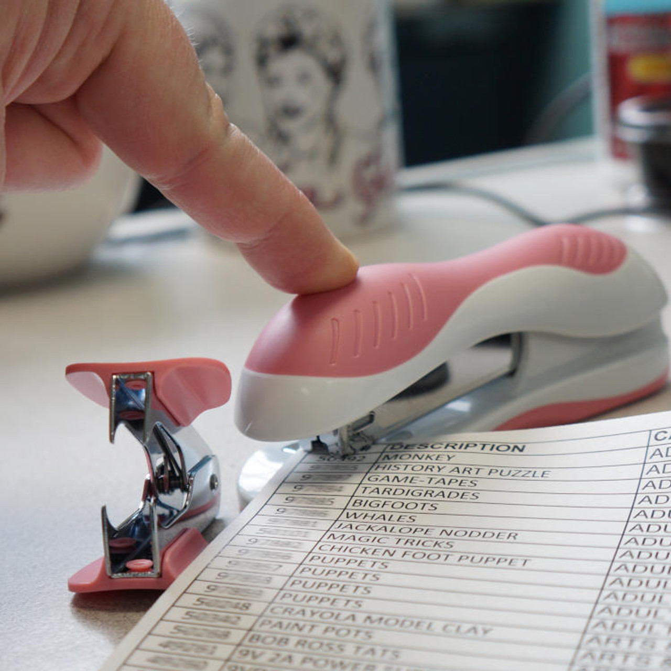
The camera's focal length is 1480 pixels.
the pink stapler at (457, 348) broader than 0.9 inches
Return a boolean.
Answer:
true
